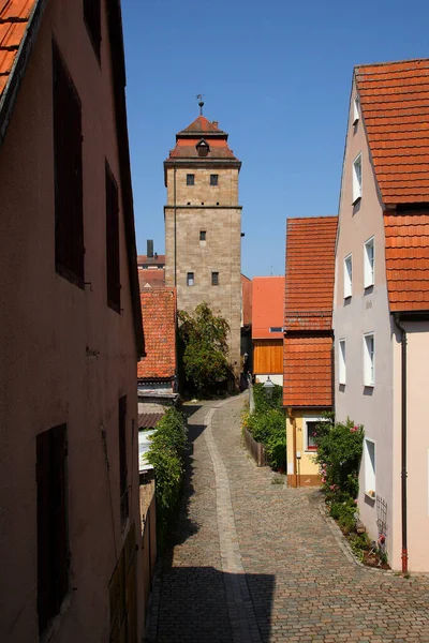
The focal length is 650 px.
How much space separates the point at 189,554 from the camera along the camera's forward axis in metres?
14.5

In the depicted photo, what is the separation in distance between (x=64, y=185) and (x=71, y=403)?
4.95ft

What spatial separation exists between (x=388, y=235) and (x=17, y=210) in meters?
11.3

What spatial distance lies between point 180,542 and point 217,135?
42.2 metres

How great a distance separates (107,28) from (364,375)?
34.6ft

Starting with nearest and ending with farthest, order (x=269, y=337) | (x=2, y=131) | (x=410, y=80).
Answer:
(x=2, y=131), (x=410, y=80), (x=269, y=337)

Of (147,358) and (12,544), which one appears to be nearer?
(12,544)

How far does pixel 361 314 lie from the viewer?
15.8 m

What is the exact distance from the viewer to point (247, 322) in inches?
2483

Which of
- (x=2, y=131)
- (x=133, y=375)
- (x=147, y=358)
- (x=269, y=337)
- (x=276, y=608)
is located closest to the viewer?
(x=2, y=131)

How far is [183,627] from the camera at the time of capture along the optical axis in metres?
10.7

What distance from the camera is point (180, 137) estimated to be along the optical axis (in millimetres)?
52156

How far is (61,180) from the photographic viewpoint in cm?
434

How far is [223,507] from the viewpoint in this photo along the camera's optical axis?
59.9ft

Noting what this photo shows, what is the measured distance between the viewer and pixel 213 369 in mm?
44312

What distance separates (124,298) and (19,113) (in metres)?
5.24

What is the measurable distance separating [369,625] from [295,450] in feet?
31.9

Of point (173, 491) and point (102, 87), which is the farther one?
point (173, 491)

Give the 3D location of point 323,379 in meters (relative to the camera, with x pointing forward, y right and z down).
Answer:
(19.98, 3.36, 1.80)

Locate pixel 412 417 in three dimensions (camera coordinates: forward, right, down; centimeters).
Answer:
(1280, 391, 190)

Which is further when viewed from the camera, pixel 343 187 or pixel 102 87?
pixel 343 187

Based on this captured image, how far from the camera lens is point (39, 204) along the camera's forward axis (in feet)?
11.8

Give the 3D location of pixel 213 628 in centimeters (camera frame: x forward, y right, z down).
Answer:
(1063, -1, 504)
